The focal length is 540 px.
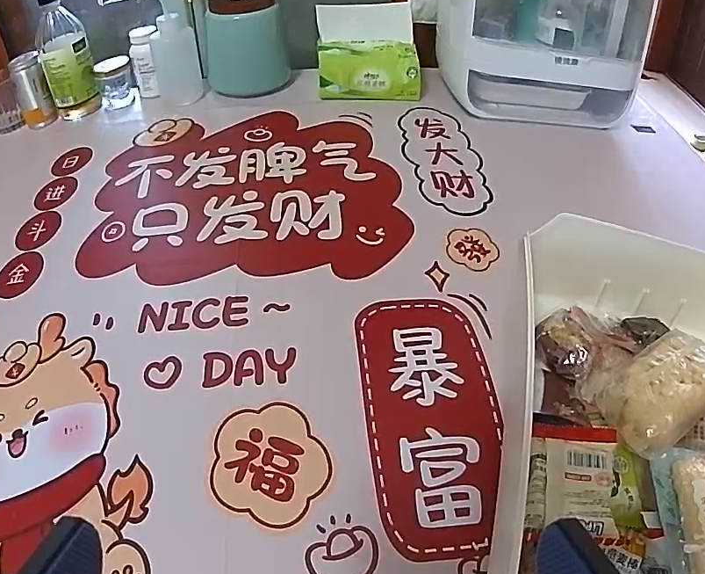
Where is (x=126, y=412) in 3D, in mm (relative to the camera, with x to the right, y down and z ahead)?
(-163, 87, 358)

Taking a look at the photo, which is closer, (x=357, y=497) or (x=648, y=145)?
(x=357, y=497)

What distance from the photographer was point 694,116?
239.0 centimetres

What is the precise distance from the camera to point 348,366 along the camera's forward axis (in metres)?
0.390

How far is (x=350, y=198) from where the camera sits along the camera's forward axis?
0.527m

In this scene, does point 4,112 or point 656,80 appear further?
point 656,80

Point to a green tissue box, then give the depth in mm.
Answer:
[367,63], 641 mm

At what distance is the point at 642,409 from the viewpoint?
11.74 inches

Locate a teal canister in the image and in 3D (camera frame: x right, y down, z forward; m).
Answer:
[248,46], at (-0.124, -0.311, 0.634)

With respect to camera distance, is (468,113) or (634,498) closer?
(634,498)

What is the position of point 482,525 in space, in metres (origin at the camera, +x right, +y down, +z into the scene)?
(0.084, 0.145, 0.307)

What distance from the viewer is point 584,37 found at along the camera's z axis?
56.5cm

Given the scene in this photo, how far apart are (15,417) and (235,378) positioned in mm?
181

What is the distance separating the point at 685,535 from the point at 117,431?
0.376 metres

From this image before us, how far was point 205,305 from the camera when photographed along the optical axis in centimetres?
42.9

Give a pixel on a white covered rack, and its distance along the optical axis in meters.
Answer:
(545, 15), 0.553 meters

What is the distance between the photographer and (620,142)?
642mm

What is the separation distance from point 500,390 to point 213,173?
36.9 cm

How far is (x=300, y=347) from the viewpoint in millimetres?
401

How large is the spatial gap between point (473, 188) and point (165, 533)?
0.430 meters
